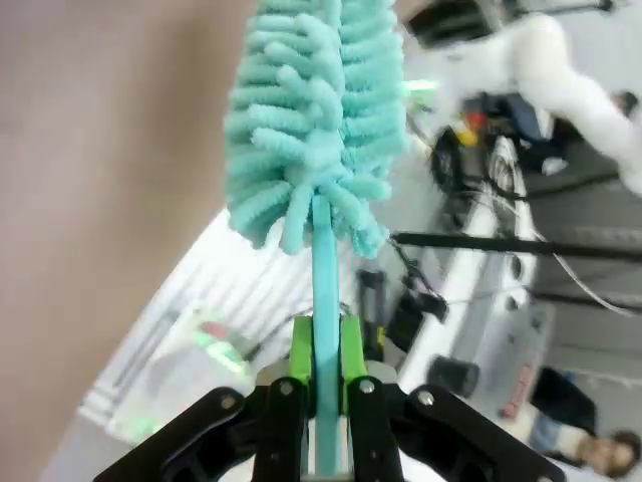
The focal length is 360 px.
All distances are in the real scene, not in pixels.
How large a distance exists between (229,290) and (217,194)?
210 mm

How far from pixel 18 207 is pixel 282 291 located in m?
0.427

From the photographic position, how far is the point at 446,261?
0.812 meters

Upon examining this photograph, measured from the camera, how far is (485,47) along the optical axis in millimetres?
620

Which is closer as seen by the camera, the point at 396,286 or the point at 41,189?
the point at 41,189

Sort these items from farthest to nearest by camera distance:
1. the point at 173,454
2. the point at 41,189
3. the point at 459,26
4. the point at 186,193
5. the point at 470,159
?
the point at 459,26
the point at 470,159
the point at 186,193
the point at 41,189
the point at 173,454

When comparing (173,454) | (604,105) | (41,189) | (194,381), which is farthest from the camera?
(604,105)

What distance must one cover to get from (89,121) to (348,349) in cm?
29.6

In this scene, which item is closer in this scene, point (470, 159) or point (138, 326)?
point (138, 326)

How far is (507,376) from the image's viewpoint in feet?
2.648

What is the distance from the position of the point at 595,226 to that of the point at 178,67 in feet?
10.214

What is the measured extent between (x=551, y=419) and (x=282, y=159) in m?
1.545

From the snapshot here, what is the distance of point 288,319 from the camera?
60.2 centimetres

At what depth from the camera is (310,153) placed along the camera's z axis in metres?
0.114

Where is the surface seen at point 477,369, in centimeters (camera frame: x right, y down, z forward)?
(34.8, 27.2, 73.3)

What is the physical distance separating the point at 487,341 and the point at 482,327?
0.046m

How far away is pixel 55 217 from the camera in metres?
0.252

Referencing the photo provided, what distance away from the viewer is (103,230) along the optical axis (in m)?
0.284

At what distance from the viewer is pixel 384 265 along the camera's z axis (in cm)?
77.3

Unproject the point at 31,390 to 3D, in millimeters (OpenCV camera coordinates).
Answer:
(-264, 130, 236)

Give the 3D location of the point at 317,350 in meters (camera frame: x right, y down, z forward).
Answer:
(-0.002, 0.036, 0.124)

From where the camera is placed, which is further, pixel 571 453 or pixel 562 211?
pixel 562 211

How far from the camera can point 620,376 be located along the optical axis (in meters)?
1.615
